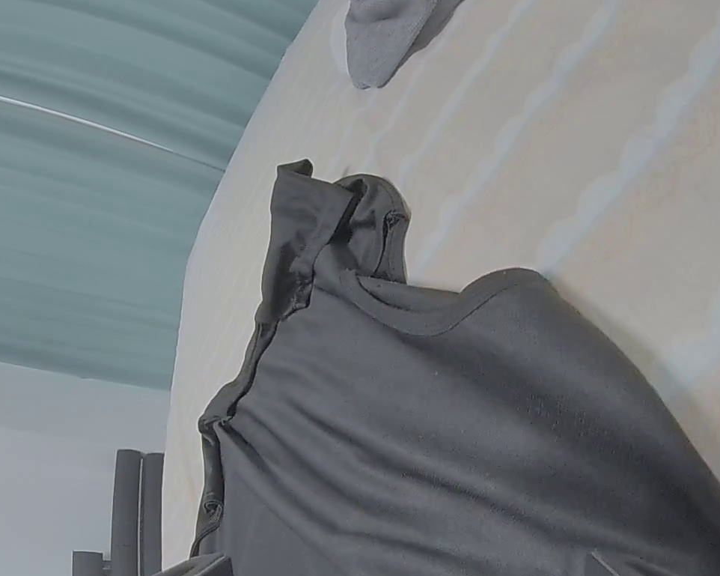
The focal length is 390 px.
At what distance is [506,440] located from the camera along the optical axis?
14.4cm

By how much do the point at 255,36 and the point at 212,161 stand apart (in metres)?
0.534

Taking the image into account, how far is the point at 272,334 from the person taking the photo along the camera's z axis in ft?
1.340

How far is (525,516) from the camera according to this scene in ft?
0.400

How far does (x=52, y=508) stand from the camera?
1720 mm

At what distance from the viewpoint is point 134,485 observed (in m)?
1.966

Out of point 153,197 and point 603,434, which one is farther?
point 153,197

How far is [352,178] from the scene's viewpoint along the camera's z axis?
0.328 metres

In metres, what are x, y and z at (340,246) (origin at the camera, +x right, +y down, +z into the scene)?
(-0.016, -0.035, 0.325)

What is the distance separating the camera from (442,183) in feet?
0.823

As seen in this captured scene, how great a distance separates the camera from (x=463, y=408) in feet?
0.555

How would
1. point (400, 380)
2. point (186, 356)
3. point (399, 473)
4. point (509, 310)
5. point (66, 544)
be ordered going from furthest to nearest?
point (66, 544)
point (186, 356)
point (400, 380)
point (399, 473)
point (509, 310)

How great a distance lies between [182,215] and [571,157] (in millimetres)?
1843

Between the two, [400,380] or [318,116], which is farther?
[318,116]

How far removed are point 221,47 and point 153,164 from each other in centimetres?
54.9

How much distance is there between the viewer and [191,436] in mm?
668

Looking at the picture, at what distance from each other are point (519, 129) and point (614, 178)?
73mm

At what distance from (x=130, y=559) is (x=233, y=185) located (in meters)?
2.026

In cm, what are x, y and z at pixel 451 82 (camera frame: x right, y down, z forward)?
(6.5, -15.7, 27.8)

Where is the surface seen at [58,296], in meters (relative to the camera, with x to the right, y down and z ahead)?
(-1.615, -0.027, 1.816)

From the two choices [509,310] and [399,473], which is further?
[399,473]

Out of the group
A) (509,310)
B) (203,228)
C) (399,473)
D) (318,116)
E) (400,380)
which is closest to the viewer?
(509,310)

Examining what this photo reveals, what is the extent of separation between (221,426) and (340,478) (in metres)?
0.298
